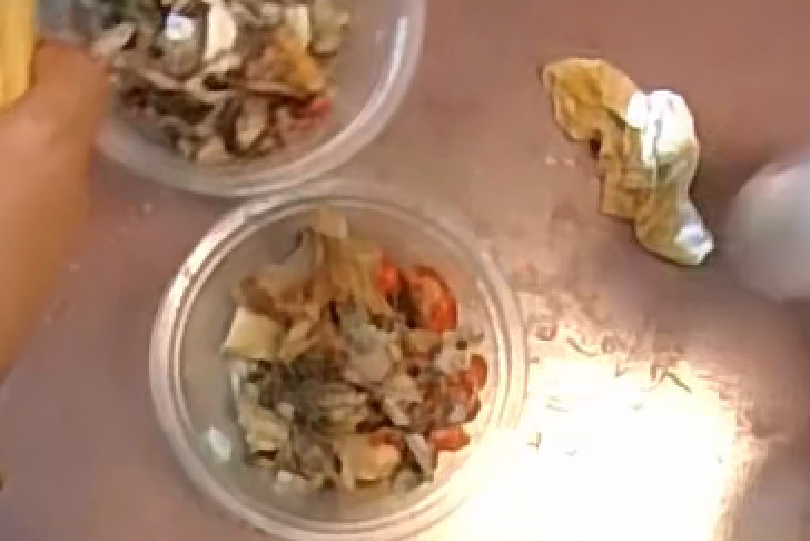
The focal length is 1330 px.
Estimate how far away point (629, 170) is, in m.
0.494
